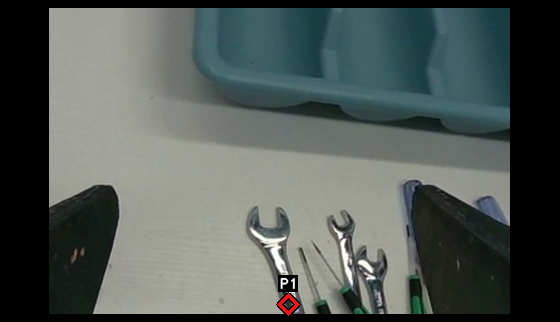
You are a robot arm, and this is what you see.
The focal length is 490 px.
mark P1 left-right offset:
right 11 mm
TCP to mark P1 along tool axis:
70 mm
